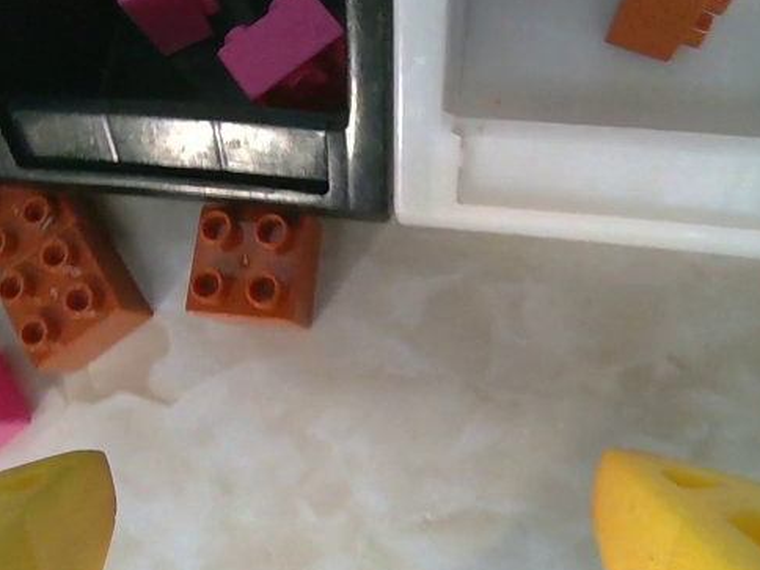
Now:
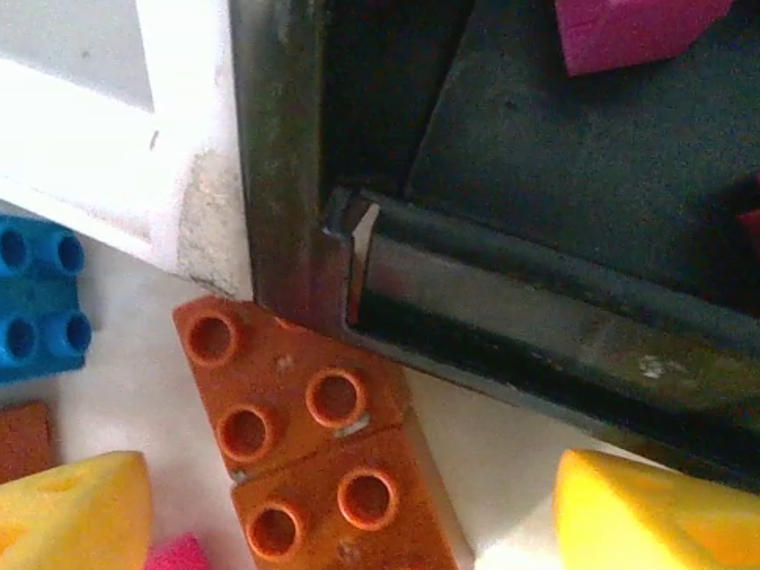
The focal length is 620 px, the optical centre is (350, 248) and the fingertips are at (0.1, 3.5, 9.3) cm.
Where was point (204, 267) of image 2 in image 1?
out of view
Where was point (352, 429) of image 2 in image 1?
[46, 224]
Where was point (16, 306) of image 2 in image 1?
out of view
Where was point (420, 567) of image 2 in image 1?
[82, 282]
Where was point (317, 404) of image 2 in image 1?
[27, 216]
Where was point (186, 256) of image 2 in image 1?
out of view
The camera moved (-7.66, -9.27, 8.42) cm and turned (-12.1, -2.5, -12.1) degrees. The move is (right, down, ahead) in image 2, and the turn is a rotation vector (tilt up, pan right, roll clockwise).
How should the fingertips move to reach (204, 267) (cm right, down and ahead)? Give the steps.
Same point in image 1: out of view, so can't triangulate
Estimated depth ≈ 8.4 cm
Right of the camera = (x − centre x) × depth / focal length = (204 − 350) × 8.4 / 620 = -2.0 cm
Down from the camera = (y − centre y) × depth / focal length = (267 − 248) × 8.4 / 620 = 0.3 cm
From the fingertips = (right, down, depth) − fingertips = (-2.0, 0.3, 8.4) − (0.1, 3.5, 9.3) = (-2.1, -3.2, -0.9) cm
Between the fingers? no
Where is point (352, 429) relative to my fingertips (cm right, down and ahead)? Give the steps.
Same point in image 1: (46, 224)
Lens distortion: small
Corrected for the turn = (46, 224) rotated by (12.1, 2.5, 12.1) degrees = (93, 30)
Shift in y = 30 − 429 = -399 px
Pixels from centre = 30 − 248 = -218 px
Depth = (focal length × move down − pixels from centre × move ahead) / shift = (620 × (-9.27) − (-218) × 8.42) / (-399) = (-5747.4 − (-1835.56)) / (-399) = -3911.84 / (-399) = 9.8 cm
Right of the camera = (x − centre x) × depth / focal length = (352 − 350) × 9.8 / 620 = 0.0 cm
Down from the camera = (y − centre y) × depth / focal length = (429 − 248) × 9.8 / 620 = 2.9 cm
From the fingertips = (right, down, depth) − fingertips = (0.0, 2.9, 9.8) − (0.1, 3.5, 9.3) = (-0.1, -0.6, 0.5) cm
Between the fingers? maybe
